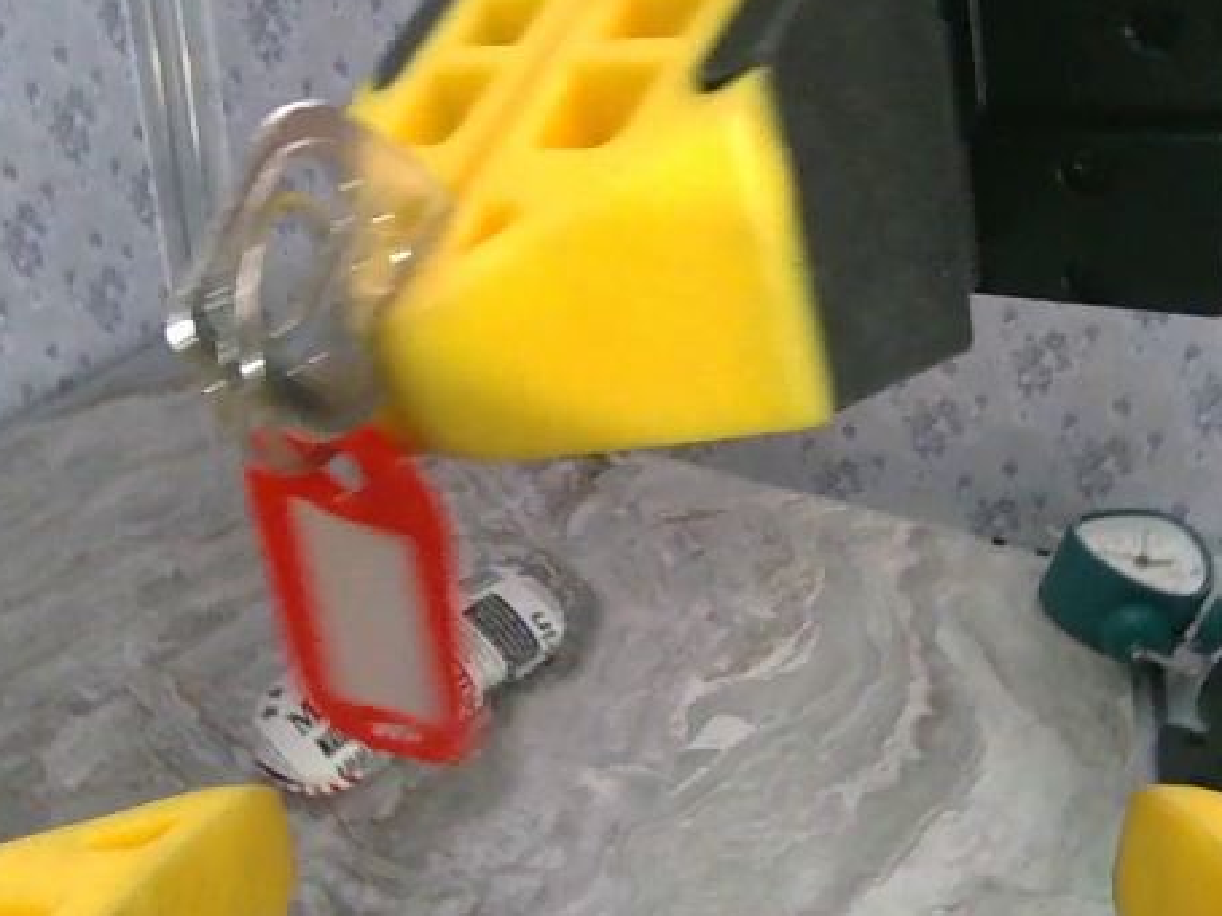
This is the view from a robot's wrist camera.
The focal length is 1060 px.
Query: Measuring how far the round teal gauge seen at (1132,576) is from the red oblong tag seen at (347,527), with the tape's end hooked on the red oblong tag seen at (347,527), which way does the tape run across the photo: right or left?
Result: right
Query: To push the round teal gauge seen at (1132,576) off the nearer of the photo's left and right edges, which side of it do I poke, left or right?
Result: left
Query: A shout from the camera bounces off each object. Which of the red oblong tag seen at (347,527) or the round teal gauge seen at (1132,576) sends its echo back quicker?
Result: the red oblong tag
